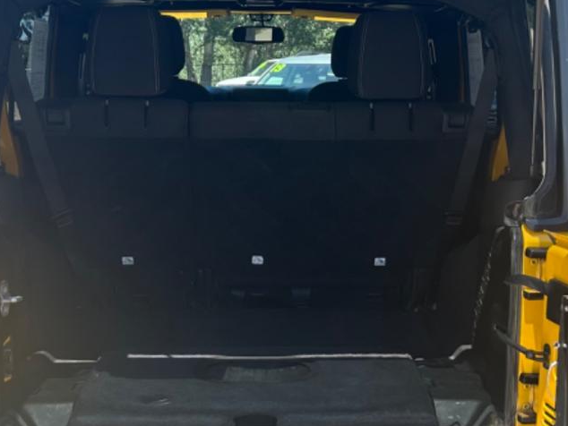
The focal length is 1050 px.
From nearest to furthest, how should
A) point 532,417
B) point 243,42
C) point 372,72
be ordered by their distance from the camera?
point 532,417 < point 372,72 < point 243,42

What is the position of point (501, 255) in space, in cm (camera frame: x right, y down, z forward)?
(60, 12, 288)

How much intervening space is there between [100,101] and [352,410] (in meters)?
1.62

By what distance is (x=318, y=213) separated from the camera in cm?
415

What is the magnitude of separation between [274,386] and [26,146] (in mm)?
1191

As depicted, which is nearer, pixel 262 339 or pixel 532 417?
pixel 532 417

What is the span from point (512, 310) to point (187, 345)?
4.54 feet

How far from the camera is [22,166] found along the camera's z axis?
3.51 m

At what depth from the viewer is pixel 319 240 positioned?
416 cm

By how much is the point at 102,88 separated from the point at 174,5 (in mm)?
712

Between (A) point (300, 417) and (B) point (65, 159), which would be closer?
(A) point (300, 417)

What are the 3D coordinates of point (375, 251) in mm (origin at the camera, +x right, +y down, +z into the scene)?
(363, 154, 4130)

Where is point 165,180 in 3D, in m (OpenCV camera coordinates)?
(-0.45, -0.12, 3.99)

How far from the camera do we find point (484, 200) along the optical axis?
3.41 metres

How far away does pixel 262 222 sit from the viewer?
415 cm

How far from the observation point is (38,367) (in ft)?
10.3

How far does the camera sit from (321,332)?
3866mm

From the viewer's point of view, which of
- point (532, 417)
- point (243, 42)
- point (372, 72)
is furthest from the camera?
point (243, 42)

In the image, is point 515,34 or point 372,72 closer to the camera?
point 515,34

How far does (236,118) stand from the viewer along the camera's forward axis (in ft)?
12.9

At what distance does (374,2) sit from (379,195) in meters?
0.74

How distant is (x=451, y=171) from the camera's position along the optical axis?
154 inches

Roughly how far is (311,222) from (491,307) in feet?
4.31
